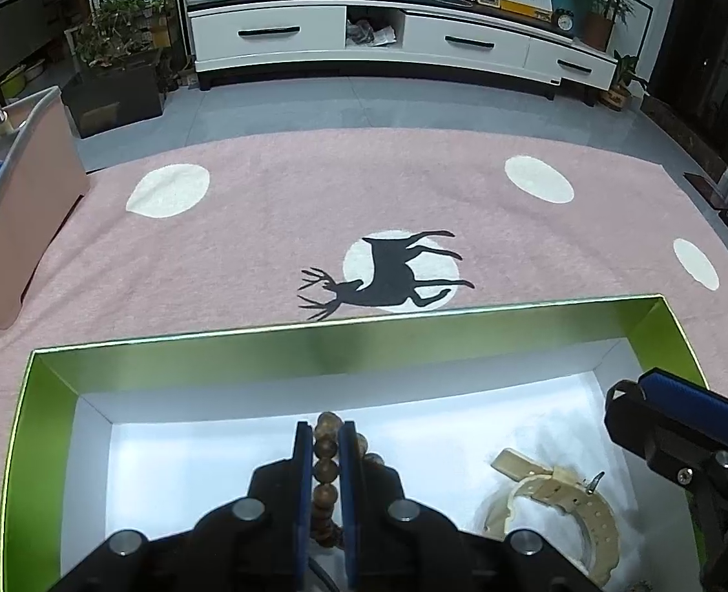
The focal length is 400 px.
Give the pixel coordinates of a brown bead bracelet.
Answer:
(327,472)

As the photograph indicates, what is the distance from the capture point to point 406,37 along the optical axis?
1399 millimetres

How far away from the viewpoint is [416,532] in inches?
2.72

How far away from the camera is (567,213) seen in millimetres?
310

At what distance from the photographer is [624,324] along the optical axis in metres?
0.17

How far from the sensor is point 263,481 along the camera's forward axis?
0.288 ft

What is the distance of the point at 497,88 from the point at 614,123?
0.76m

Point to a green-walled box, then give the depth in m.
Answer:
(323, 336), 0.130 m

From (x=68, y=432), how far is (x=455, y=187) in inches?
12.00

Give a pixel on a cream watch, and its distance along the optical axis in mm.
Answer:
[556,497], 153 mm

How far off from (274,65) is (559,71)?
53.29 inches

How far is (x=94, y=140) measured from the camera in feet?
3.92

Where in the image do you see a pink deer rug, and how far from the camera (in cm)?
[388, 213], 28.0 cm

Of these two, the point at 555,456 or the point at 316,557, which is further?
the point at 555,456

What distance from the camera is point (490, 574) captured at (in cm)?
6.3

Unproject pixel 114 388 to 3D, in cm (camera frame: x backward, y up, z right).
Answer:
(-13.4, -3.6, -10.0)

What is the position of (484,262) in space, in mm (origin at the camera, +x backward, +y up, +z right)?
(-259, 24, 82)

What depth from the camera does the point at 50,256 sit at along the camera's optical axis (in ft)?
0.76

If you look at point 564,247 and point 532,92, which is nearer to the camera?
point 564,247

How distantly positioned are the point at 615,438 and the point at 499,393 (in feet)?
0.28

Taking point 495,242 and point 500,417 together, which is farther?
point 495,242
